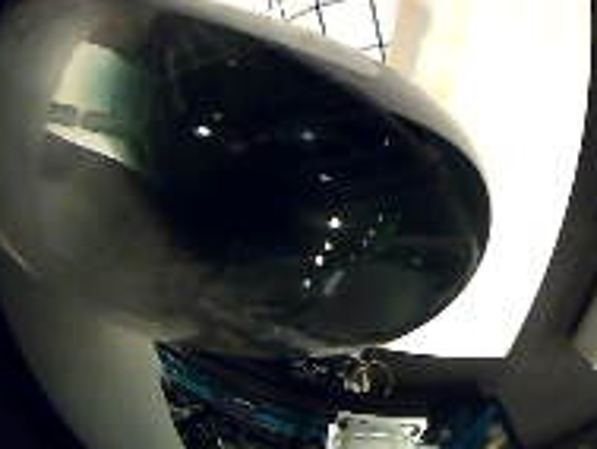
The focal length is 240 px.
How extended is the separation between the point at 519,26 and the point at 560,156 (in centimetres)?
19.2

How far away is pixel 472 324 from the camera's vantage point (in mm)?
280

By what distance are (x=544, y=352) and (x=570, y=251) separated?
2.258 feet

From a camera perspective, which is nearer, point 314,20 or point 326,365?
point 314,20

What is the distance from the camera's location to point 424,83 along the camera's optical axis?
21.9 centimetres

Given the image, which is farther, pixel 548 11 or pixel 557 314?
pixel 557 314

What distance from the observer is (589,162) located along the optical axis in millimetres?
531

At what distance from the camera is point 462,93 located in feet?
0.670

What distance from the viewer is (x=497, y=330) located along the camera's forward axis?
10.62 inches

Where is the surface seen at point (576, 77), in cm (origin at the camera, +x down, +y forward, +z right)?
(-17.7, 12.6, 35.0)

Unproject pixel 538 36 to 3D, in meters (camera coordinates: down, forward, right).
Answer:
(-0.234, 0.135, 0.290)

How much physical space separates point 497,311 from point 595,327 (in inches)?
52.27

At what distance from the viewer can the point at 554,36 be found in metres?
0.122

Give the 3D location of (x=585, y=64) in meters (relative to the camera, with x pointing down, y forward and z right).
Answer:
(-0.199, 0.111, 0.372)

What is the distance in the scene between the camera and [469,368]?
40.85 inches

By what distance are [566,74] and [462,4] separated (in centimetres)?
18.1

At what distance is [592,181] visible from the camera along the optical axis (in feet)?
1.796

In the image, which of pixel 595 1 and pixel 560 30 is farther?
pixel 595 1

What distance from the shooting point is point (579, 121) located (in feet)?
0.474

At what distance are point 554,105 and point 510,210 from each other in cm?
15.7

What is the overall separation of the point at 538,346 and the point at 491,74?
1572 mm
